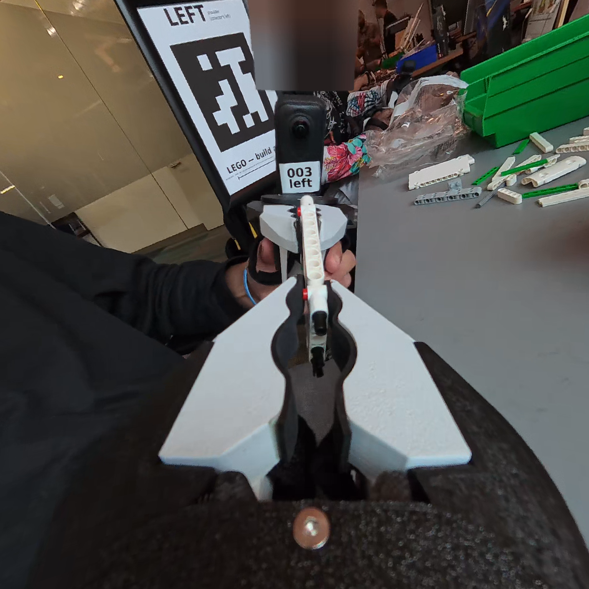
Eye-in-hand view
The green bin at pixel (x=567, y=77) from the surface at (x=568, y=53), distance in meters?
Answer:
roughly 0.027 m
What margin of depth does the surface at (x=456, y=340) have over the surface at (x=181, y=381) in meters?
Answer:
roughly 0.133 m
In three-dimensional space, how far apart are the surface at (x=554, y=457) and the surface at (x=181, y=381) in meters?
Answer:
roughly 0.173 m
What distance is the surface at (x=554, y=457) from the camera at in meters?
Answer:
roughly 0.134 m
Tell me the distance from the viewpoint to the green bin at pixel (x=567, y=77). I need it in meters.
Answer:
roughly 0.413 m
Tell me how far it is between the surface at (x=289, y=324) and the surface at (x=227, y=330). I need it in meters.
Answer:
roughly 0.020 m
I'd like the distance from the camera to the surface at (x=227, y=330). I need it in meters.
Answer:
roughly 0.101 m
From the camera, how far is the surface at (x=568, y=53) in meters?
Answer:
roughly 0.398 m
